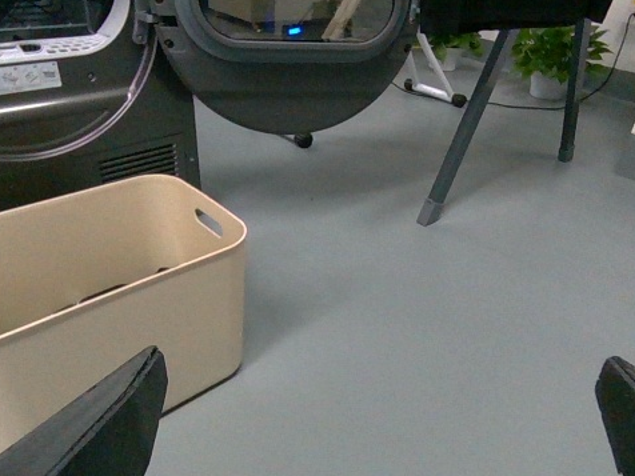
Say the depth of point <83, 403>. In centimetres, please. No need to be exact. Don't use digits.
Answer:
Eight centimetres.
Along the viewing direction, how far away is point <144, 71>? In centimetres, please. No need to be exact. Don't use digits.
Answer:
Ninety-six centimetres.
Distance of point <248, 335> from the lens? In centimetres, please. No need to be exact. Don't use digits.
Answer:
Eighty-nine centimetres.
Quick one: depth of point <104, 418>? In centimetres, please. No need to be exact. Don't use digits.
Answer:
Eight centimetres.
